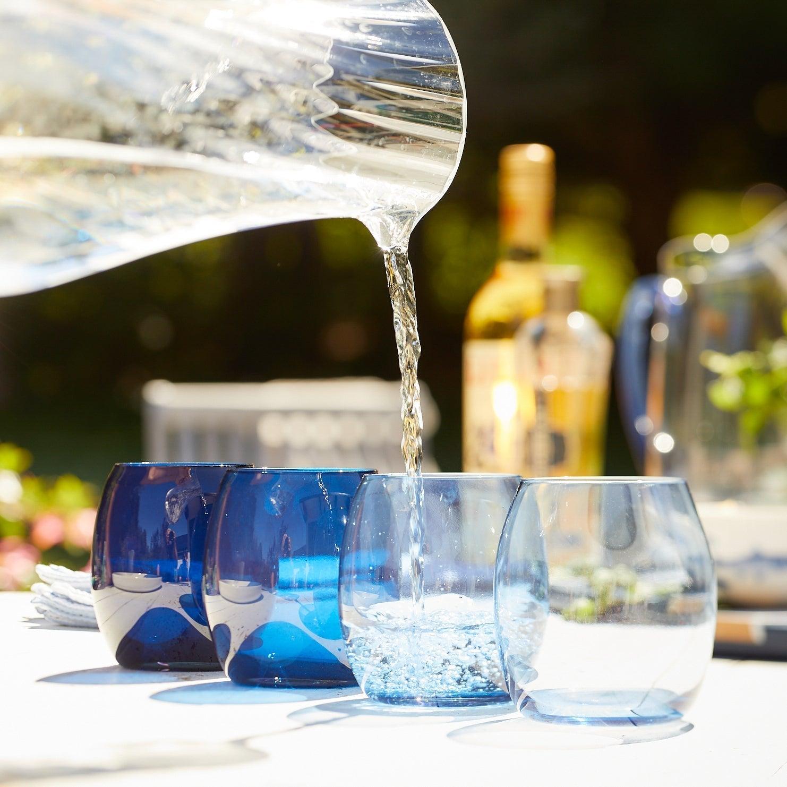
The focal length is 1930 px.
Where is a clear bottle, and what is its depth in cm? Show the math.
Position in the image: (507, 307)
Edge pixels: (478, 470), (535, 144)
Size in pixels = √((535 − 478)² + (470 − 144)²) = 331 px
True size ≈ 26.0 cm
Distance from the camera = focal length × true size ÷ size in pixels = 1930 × 26.0 ÷ 331 = 151.6 cm
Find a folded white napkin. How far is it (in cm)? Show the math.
Position in the image: (65, 597)
Edge pixels: (35, 566), (94, 628)
Size in pixels = √((94 − 35)² + (628 − 566)²) = 86 px
True size ≈ 4.8 cm
Distance from the camera = focal length × true size ÷ size in pixels = 1930 × 4.8 ÷ 86 = 107.7 cm
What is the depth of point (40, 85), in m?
0.89
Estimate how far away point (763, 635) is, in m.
0.98
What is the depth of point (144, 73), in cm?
90.0
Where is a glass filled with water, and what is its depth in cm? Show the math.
Position in the image: (424, 587)
Edge pixels: (419, 703), (429, 473)
Size in pixels = √((429 − 419)² + (703 − 473)²) = 230 px
True size ≈ 9.9 cm
Distance from the camera = focal length × true size ÷ size in pixels = 1930 × 9.9 ÷ 230 = 83.1 cm
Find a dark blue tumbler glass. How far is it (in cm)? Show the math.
Position in the image: (279, 576)
Edge pixels: (277, 686), (281, 470)
Size in pixels = √((281 − 277)² + (686 − 470)²) = 216 px
True size ≈ 9.7 cm
Distance from the camera = focal length × true size ÷ size in pixels = 1930 × 9.7 ÷ 216 = 86.7 cm
